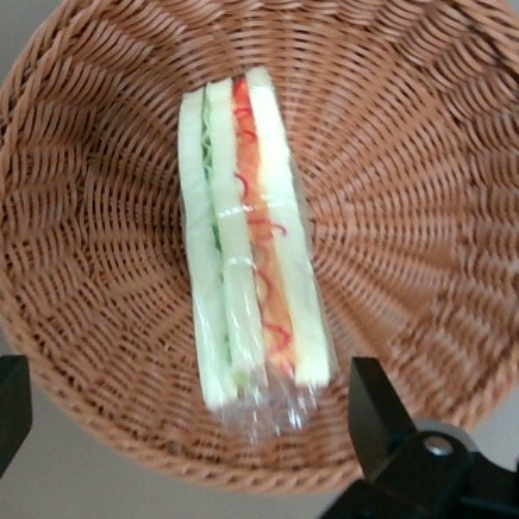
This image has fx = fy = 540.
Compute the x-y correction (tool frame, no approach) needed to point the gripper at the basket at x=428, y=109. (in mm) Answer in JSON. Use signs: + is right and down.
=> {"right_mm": 116, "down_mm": -73}
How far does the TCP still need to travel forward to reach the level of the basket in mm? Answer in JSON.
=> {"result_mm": 139}
